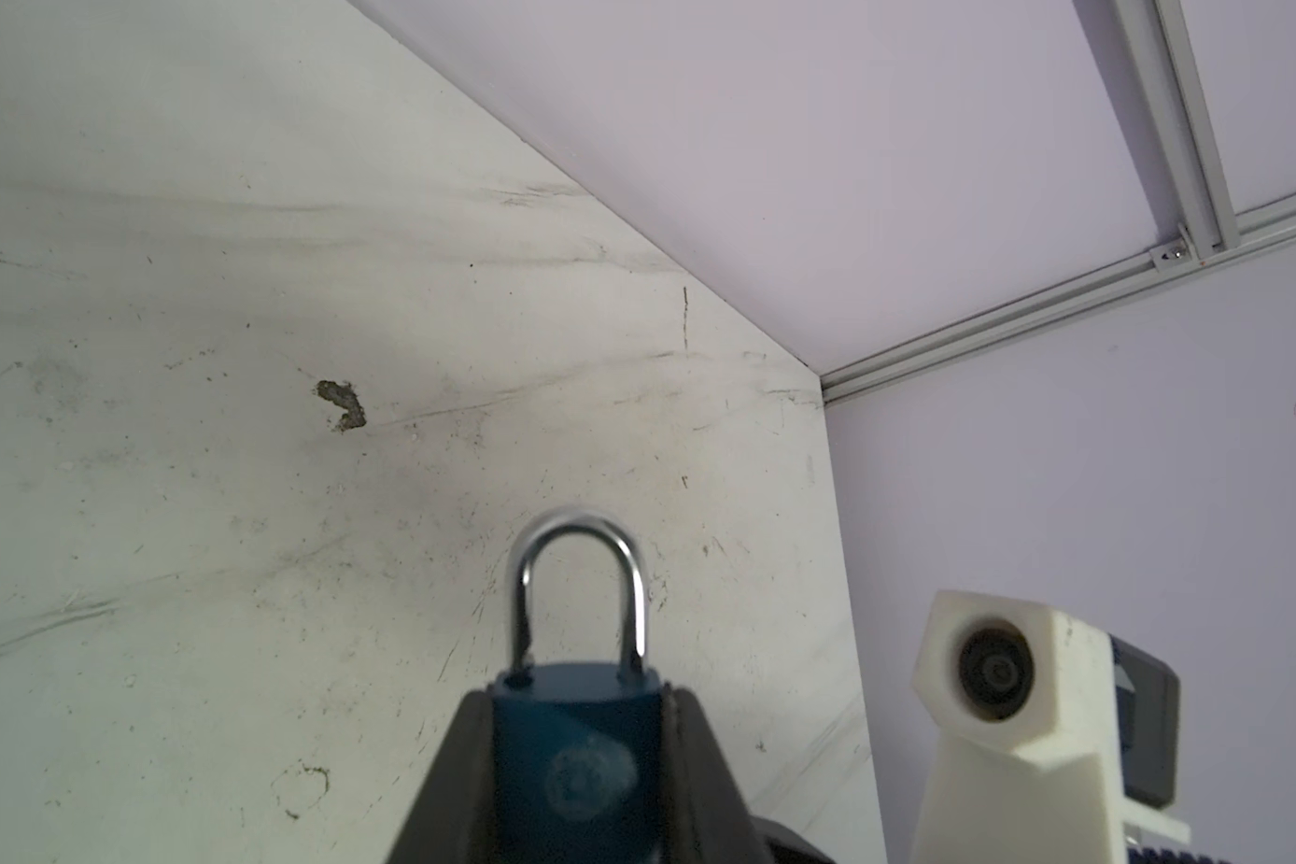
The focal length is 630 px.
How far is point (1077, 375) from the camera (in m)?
0.647
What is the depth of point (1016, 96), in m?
0.500
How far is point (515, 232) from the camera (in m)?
0.492
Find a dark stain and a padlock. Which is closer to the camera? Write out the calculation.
Dark stain: at (333, 390), depth ≈ 34.5 cm
Padlock: at (576, 714), depth ≈ 8.1 cm
Compare the depths: 8.1 < 34.5
Closer to the camera: padlock
